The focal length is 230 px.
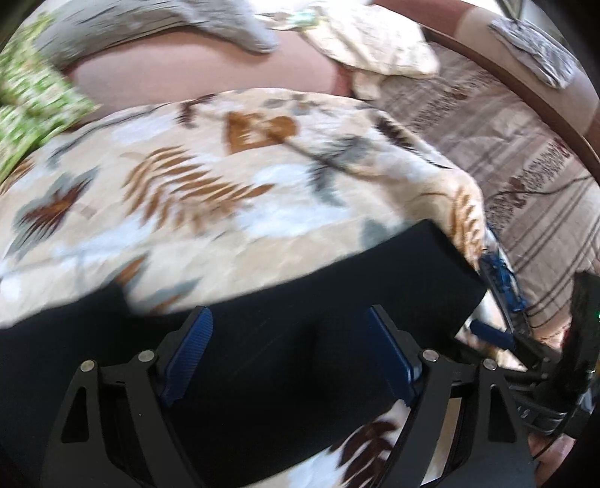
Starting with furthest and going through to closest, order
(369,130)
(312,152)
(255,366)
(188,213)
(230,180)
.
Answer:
(369,130) → (312,152) → (230,180) → (188,213) → (255,366)

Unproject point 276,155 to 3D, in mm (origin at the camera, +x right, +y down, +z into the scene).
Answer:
(-16, -118, 286)

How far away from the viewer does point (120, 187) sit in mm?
201

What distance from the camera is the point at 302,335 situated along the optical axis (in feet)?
0.463

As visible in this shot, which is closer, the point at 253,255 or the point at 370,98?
the point at 253,255

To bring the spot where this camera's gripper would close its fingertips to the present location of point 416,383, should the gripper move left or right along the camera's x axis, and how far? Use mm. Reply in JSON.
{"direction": "right", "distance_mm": 43}

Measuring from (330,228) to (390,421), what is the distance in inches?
7.19

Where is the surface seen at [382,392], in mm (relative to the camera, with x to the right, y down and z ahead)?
(63, 98, 123)

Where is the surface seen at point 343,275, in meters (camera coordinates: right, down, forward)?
(0.044, 0.023, 0.179)

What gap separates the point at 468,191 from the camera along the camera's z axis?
0.790 feet

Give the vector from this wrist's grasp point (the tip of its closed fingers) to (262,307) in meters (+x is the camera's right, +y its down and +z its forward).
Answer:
(-0.017, 0.006, 0.018)

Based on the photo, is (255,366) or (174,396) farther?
(255,366)

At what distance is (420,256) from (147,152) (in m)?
0.337

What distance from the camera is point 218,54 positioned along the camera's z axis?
0.342 meters

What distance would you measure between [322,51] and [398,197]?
450 millimetres

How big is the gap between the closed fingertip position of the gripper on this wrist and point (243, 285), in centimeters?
5.5

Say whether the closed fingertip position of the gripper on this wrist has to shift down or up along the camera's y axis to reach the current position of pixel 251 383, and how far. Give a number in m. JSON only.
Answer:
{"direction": "down", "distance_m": 0.046}

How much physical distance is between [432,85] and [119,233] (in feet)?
2.148

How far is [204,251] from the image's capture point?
0.596 feet

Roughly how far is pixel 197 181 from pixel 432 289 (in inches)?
10.09

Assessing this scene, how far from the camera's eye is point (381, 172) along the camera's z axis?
0.271 metres

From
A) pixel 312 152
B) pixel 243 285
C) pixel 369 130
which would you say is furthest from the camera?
pixel 369 130

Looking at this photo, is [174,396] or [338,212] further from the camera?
[338,212]

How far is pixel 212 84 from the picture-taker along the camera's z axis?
385 millimetres

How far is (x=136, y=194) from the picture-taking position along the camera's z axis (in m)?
0.202

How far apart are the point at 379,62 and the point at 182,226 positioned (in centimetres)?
58.5

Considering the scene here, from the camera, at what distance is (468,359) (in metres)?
0.112
